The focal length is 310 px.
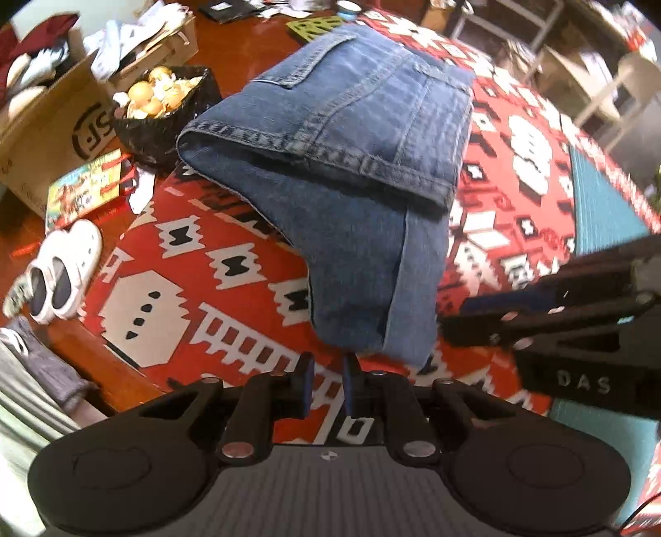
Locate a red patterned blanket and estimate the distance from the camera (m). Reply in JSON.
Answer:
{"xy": [198, 289], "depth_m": 0.173}

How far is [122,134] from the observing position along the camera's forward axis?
1.884 ft

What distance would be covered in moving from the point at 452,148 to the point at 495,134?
12.1cm

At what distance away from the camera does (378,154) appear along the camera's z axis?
0.558 ft

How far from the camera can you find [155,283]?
0.556ft

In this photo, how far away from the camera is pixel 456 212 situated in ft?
0.729

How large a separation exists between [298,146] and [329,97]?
0.060 metres

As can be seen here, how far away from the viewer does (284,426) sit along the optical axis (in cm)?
15.9

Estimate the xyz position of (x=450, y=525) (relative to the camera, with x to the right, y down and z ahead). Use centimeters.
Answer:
(2.0, 4.0, 3.7)

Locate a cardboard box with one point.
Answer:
(50, 124)

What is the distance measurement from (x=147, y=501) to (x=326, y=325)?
12.4cm

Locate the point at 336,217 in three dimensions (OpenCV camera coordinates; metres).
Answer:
(0.004, -0.040, 0.174)

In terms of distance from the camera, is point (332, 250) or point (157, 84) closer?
point (332, 250)

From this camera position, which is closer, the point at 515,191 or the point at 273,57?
the point at 515,191

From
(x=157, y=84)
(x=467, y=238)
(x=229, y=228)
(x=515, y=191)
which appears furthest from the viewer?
(x=157, y=84)

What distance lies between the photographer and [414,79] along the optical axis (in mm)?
223

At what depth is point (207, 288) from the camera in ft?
0.571

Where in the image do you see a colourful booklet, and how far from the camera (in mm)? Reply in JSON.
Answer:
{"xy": [87, 186], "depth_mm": 630}

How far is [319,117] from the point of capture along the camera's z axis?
177 millimetres

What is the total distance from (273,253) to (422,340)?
4.04 inches
